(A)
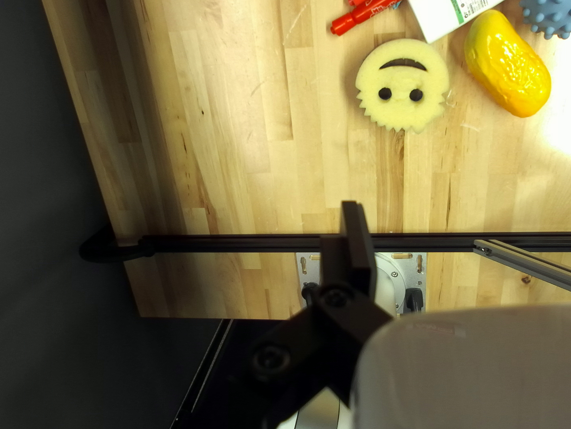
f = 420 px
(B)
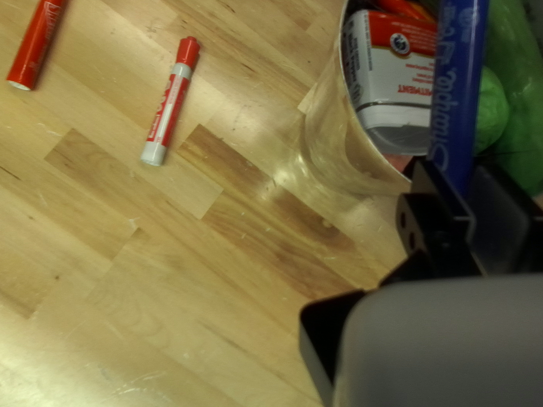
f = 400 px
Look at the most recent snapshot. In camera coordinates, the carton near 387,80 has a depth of 23.6 centimetres.
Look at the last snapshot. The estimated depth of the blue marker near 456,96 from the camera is 14.9 centimetres.
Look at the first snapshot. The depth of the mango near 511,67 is 42.6 centimetres.
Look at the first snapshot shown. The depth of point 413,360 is 6.9 centimetres.
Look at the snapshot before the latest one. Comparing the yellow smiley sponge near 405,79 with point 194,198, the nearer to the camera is the yellow smiley sponge near 405,79.
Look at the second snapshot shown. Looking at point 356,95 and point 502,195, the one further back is point 356,95.
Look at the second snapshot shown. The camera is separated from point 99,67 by 35.8 centimetres.
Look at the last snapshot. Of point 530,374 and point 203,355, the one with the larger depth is point 203,355.
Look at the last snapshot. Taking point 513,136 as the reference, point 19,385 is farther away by 5.2 centimetres.
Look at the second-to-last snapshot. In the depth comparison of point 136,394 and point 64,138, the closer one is point 64,138.
